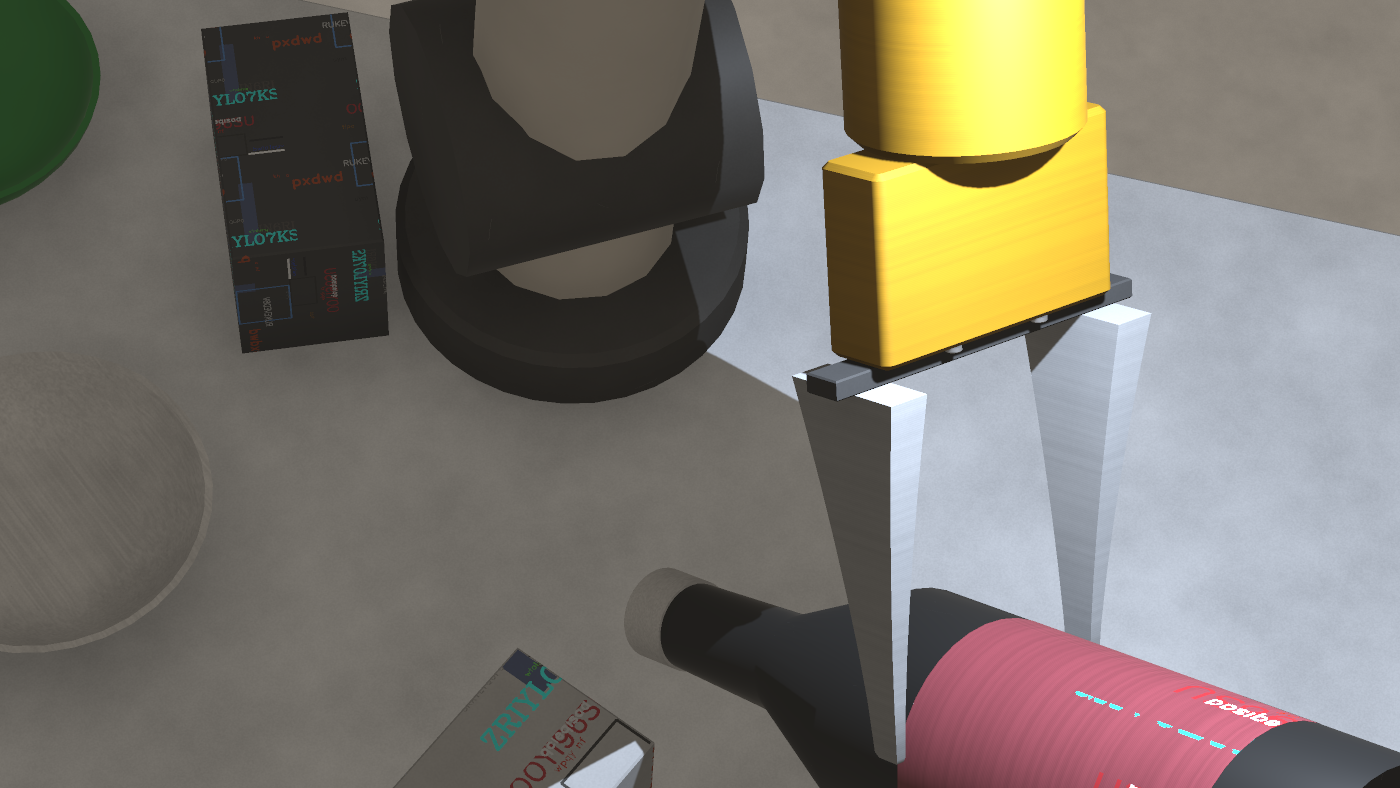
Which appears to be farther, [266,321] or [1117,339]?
[266,321]

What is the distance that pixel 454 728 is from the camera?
1.277m

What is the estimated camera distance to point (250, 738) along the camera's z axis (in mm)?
1504

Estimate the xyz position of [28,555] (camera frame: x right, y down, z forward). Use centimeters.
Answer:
(-26.2, 6.3, 153.7)

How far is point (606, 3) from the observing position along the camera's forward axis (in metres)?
1.370

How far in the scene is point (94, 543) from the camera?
1541mm

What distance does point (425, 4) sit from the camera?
58.99 inches

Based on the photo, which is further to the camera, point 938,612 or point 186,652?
point 186,652

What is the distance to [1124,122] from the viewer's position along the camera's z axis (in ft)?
8.763

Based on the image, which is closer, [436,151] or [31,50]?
[436,151]

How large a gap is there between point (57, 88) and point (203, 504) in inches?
8.76

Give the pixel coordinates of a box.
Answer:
[296, 182]

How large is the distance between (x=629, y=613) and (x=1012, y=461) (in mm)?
359

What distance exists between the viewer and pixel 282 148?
1563 millimetres

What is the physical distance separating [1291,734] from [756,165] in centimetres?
50.1

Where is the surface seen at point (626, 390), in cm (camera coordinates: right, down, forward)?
(-3.0, -0.1, 158.2)

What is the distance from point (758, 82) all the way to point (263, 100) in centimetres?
112.6

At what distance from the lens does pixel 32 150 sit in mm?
1636
